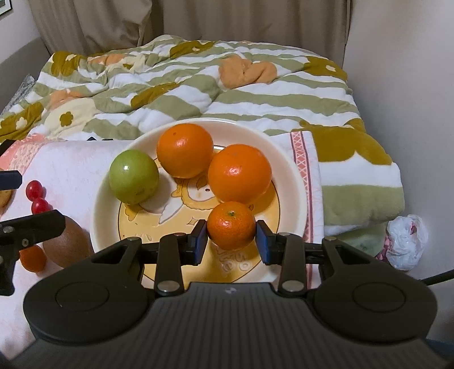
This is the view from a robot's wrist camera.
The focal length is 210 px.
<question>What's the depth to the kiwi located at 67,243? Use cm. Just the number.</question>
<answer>14.8</answer>
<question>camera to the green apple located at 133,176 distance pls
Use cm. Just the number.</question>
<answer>17.3</answer>
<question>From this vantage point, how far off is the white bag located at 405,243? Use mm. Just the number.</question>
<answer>397</answer>
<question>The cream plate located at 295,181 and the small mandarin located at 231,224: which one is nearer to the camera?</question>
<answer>small mandarin</answer>
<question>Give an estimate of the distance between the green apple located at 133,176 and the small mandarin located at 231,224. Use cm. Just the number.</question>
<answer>10.1</answer>
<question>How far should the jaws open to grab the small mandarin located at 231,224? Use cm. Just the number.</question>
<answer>3.1</answer>
